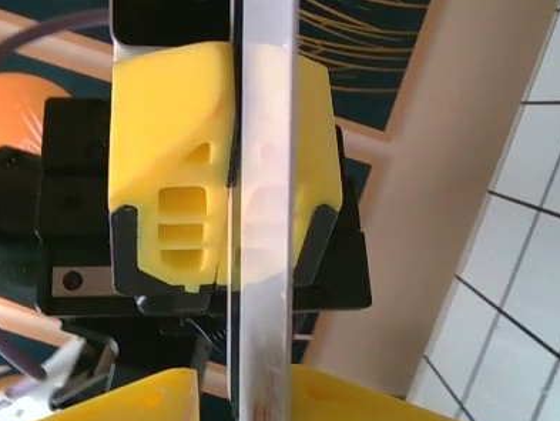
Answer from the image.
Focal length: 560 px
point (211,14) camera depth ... 0.188 meters
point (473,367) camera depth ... 0.561 meters
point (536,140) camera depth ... 0.573 meters
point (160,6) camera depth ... 0.183 meters
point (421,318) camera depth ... 0.730 meters
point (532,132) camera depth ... 0.583 meters
